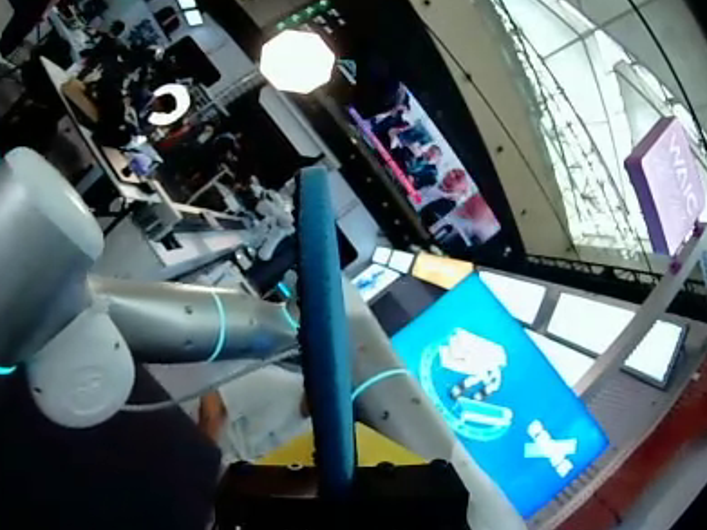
### Is the camera more than 4 feet away from the spot at pixel [662, 393]?
Yes.

### Is the camera more than 22 feet away from the spot at pixel [545, 55]?
No.

### Is the camera more than 30 feet away from the spot at pixel [541, 17]?
No.

